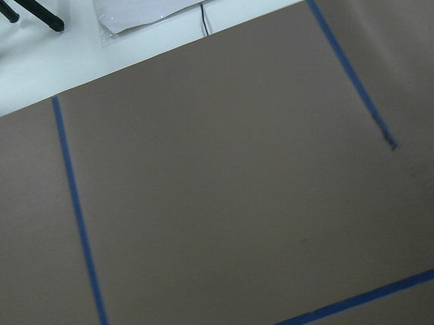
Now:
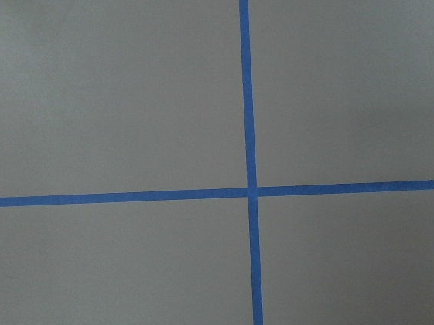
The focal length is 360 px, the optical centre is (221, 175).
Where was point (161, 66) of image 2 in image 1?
[24, 286]
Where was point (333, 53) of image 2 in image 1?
[157, 235]
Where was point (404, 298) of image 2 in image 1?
out of view
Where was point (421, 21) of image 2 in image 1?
[221, 186]
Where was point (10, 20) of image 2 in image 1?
out of view
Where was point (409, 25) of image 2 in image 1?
[213, 193]
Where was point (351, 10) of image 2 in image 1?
[165, 194]
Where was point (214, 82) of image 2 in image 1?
[68, 288]
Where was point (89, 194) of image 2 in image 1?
out of view
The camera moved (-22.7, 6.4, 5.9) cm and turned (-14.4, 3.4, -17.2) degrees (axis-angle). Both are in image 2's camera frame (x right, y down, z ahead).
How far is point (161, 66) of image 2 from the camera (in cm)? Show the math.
Match in image 1: (24, 286)
Lens distortion: small
Without the rotation = (24, 286) rotated by (14.4, -3.4, 17.2) degrees = (-10, 130)
Disparity in x = -10 - 161 = -171 px
Pixels from centre = -10 - 221 = -231 px
Depth = (focal length * move right - pixels from centre * move ahead) / disparity = (360 * (-22.7) - (-231) * 5.9) / (-171) = (-8172 - (-1362.9)) / (-171) = -6809.1 / (-171) = 39.8 cm
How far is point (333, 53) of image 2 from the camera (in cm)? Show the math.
Match in image 1: (157, 235)
Lens distortion: small
Without the rotation = (157, 235) rotated by (14.4, -3.4, 17.2) degrees = (134, 120)
Disparity in x = 134 - 333 = -199 px
Pixels from centre = 134 - 221 = -87 px
Depth = (focal length * move right - pixels from centre * move ahead) / disparity = (360 * (-22.7) - (-87) * 5.9) / (-199) = (-8172 - (-513.3)) / (-199) = -7658.7 / (-199) = 38.5 cm
